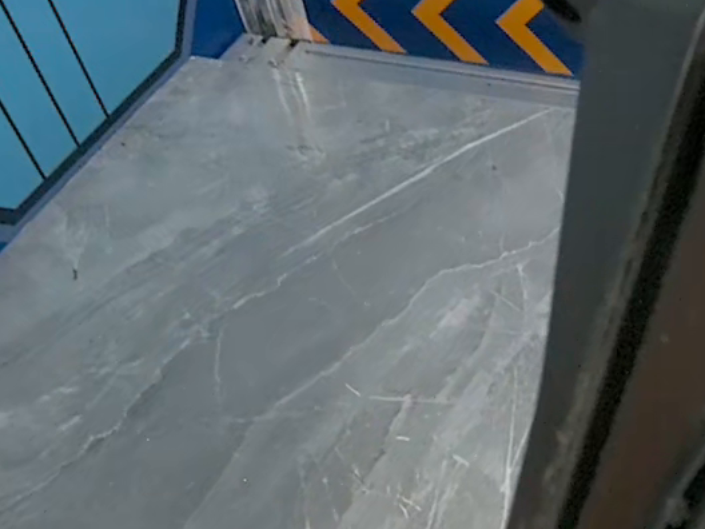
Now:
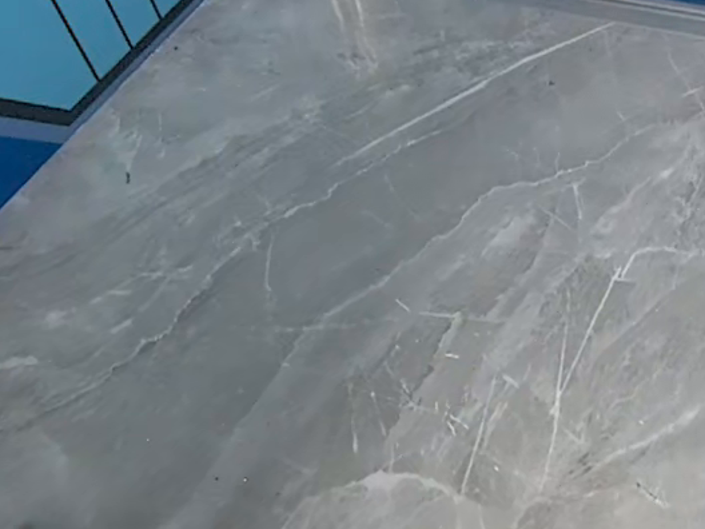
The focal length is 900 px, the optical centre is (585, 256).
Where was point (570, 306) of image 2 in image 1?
[518, 384]
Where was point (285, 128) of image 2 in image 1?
[233, 220]
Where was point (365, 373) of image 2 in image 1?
[316, 459]
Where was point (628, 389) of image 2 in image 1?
hidden
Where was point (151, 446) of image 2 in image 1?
out of view
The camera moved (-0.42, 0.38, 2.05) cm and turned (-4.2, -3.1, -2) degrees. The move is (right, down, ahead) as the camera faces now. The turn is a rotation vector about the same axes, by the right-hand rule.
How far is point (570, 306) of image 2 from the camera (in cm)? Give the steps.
Same point in image 1: (518, 384)
Lens distortion: small, but non-square pixels can throw off triangulation
Depth ~ 51.5 cm
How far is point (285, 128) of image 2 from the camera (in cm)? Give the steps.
Same point in image 1: (233, 220)
Lens distortion: small, but non-square pixels can throw off triangulation
Depth ~ 62.8 cm
